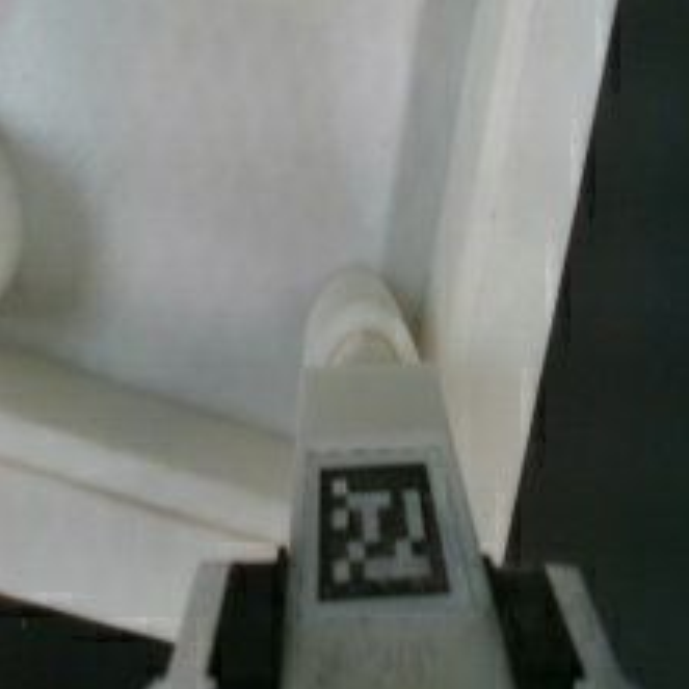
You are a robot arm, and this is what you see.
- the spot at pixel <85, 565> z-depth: 130 millimeters
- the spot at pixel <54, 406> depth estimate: 131 millimeters
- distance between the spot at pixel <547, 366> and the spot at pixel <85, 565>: 141 millimeters
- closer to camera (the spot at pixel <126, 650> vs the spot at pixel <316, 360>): the spot at pixel <316, 360>
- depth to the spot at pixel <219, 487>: 130 millimeters
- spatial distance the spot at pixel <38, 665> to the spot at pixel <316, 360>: 113 millimeters
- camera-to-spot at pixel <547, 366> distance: 161 millimeters
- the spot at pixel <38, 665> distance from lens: 162 millimeters
